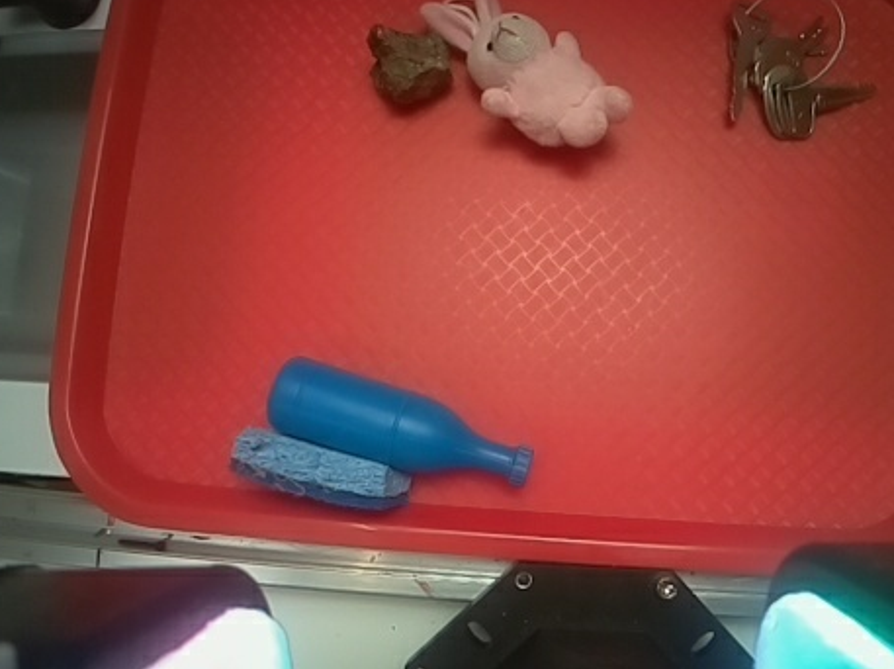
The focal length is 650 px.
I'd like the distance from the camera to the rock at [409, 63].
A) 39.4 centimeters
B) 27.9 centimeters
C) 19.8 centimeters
B
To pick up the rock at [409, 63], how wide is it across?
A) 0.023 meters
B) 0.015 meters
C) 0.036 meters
C
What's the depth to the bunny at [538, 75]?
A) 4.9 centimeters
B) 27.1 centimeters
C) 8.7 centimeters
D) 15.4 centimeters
B
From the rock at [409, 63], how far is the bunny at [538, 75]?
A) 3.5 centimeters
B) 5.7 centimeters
B
